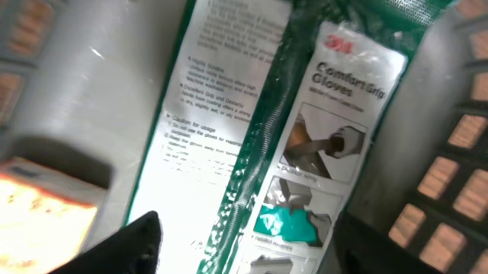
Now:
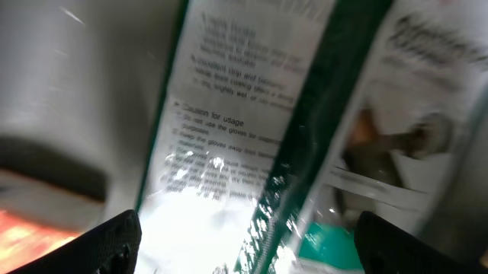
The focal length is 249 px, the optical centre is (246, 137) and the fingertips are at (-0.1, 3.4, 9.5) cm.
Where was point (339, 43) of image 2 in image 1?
[281, 77]
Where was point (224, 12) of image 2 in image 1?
[203, 55]
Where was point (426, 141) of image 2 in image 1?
[343, 145]
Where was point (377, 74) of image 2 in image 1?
[306, 99]
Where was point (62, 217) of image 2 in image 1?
[79, 196]
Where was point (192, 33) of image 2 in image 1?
[181, 69]
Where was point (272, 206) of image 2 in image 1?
[236, 192]
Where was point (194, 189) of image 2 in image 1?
[178, 179]
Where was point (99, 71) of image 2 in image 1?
[113, 91]
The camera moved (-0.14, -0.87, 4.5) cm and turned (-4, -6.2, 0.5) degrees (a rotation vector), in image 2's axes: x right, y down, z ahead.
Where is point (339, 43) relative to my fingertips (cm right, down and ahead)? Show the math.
Match in image 1: (281, 77)
Lens distortion: small
Without the rotation = (281, 77) rotated by (4, 6.2, -0.5) degrees = (309, 56)
Disparity in x = 309 − 339 = -30 px
Pixels from centre = 309 − 246 = 63 px
Depth = (focal length × move right − pixels from centre × move ahead) / disparity = (249 × (-0.14) − 63 × 4.5) / (-30) = (-34.86 − 283.5) / (-30) = -318.36 / (-30) = 10.6 cm
Right of the camera = (x − centre x) × depth / focal length = (339 − 246) × 10.6 / 249 = 4.0 cm
Down from the camera = (y − centre y) × depth / focal length = (43 − 137) × 10.6 / 249 = -4.0 cm
Offset = (right, down, depth) − fingertips = (4.0, -4.0, 10.6) − (-0.1, 3.4, 9.5) = (4.1, -7.4, 1.1) cm
Would closing now pinch that exact spot? no
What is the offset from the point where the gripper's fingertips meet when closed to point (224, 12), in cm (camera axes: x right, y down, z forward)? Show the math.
Match in image 1: (203, 55)
Lens distortion: small
Without the rotation = (203, 55) rotated by (4, 6.2, -0.5) degrees = (229, 37)
Disparity in y = 37 − 12 = 25 px
Pixels from centre = 37 − 137 = -100 px
Depth = (focal length × move down − pixels from centre × move ahead) / disparity = (249 × (-0.87) − (-100) × 4.5) / 25 = (-216.63 − (-450)) / 25 = 233.37 / 25 = 9.3 cm
Right of the camera = (x − centre x) × depth / focal length = (224 − 246) × 9.3 / 249 = -0.8 cm
Down from the camera = (y − centre y) × depth / focal length = (12 − 137) × 9.3 / 249 = -4.7 cm
Offset = (right, down, depth) − fingertips = (-0.8, -4.7, 9.3) − (-0.1, 3.4, 9.5) = (-0.7, -8.1, -0.2) cm
Would closing now pinch that exact spot? no
